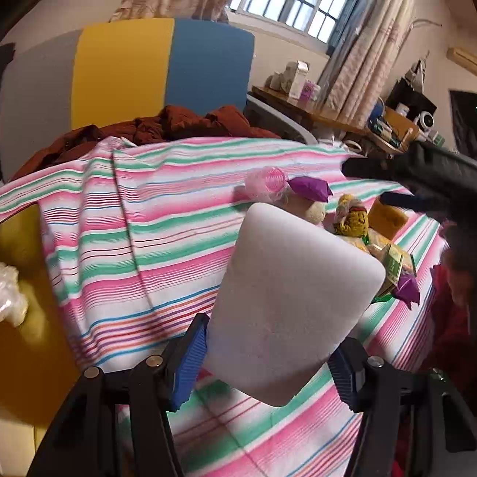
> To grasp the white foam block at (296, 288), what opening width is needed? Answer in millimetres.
56 millimetres
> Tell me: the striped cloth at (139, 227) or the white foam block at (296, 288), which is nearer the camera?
the white foam block
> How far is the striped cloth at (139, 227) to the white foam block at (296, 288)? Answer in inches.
9 inches
